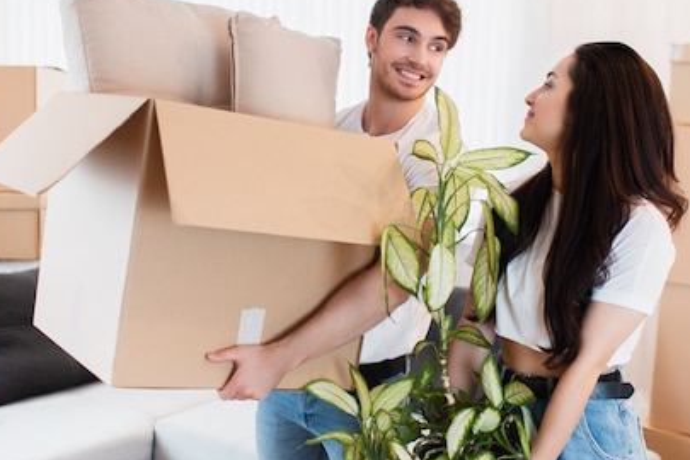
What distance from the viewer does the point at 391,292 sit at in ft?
4.66

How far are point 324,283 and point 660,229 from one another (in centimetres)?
49

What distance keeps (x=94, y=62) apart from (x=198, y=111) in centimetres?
21

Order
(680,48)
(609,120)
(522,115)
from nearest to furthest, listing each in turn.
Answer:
(609,120) < (680,48) < (522,115)

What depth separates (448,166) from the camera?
4.55ft

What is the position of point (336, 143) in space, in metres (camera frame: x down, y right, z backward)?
(-0.12, -0.01, -1.35)

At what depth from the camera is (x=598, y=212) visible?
1303 mm

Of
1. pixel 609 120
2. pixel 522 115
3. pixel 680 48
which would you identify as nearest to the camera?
pixel 609 120

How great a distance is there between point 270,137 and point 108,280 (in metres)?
0.29

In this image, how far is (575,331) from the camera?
4.32 feet

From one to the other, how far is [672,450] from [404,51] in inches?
63.7

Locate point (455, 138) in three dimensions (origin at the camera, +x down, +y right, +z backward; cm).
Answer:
(-12, 15, -130)

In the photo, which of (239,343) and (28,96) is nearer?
(239,343)

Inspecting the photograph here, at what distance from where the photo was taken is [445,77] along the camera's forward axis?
3512mm

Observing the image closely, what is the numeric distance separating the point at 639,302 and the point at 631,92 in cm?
29

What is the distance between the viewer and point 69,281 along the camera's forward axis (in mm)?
1446

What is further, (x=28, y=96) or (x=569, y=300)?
(x=28, y=96)

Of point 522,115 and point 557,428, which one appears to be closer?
point 557,428

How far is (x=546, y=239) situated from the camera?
139cm

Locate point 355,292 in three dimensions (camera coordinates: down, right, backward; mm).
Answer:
(93, 15, -1422)

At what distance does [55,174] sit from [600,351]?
761mm

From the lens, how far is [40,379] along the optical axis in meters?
2.69

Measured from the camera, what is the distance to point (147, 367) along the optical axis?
1307 millimetres
